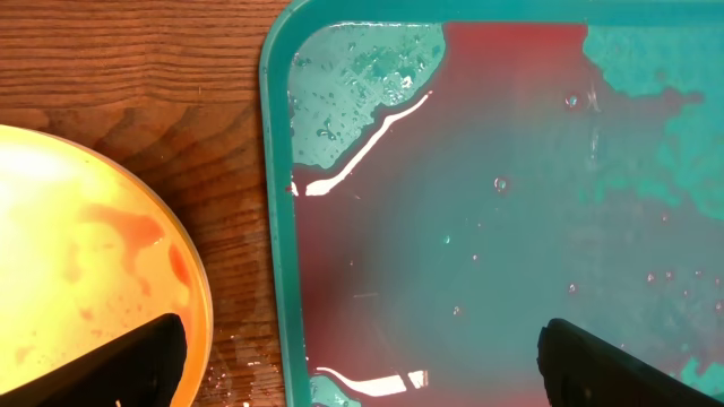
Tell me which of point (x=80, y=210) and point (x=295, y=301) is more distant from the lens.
Point (x=295, y=301)
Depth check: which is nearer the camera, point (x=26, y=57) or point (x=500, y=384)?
Point (x=26, y=57)
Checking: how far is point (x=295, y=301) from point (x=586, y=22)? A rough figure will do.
25 cm
